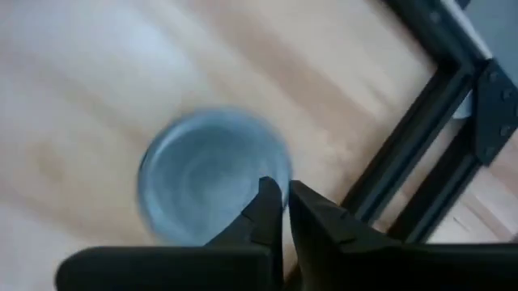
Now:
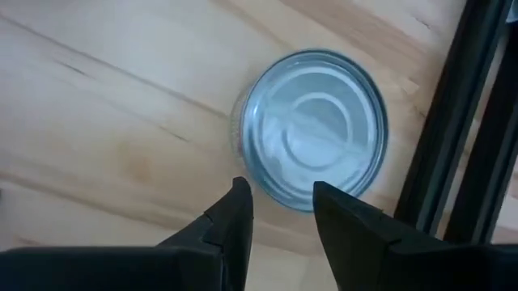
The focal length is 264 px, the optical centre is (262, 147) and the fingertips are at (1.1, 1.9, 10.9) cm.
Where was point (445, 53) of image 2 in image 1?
[392, 129]
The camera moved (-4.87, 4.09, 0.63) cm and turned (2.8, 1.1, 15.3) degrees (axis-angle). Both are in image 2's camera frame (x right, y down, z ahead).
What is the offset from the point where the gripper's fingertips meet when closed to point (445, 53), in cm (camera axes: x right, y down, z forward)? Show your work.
Match in image 1: (392, 129)
Lens distortion: small
Corrected for the turn = (392, 129) rotated by (-2.8, -1.1, -15.3) degrees = (378, 109)
Disparity in x = 378 - 445 = -67 px
Pixels from centre = 378 - 262 = 116 px
Depth = (focal length * move right - pixels from centre * move ahead) / disparity = (264 * (-4.87) - 116 * 0.63) / (-67) = (-1285.68 - 73.08) / (-67) = -1358.76 / (-67) = 20.3 cm
Right of the camera ≈ 14.3 cm
Down from the camera ≈ -7.4 cm
From the fingertips = (right, down, depth) - fingertips = (14.3, -7.4, 20.3) - (1.1, 1.9, 10.9) = (13.2, -9.3, 9.4) cm
Between the fingers? no
